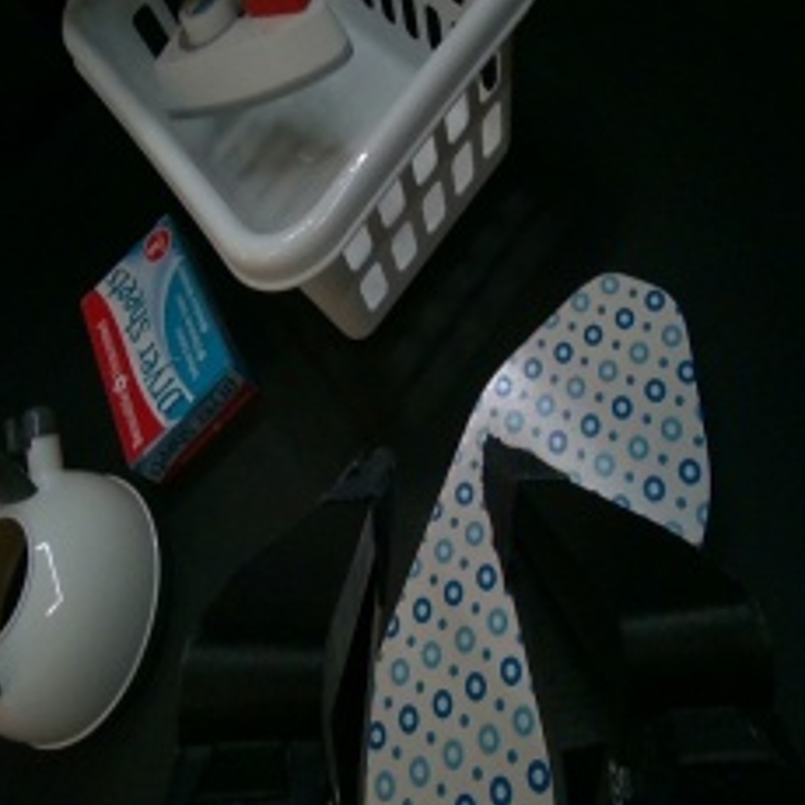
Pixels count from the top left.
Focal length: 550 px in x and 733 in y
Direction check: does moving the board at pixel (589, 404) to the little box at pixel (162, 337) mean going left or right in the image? left
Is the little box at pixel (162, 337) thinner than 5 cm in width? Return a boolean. false
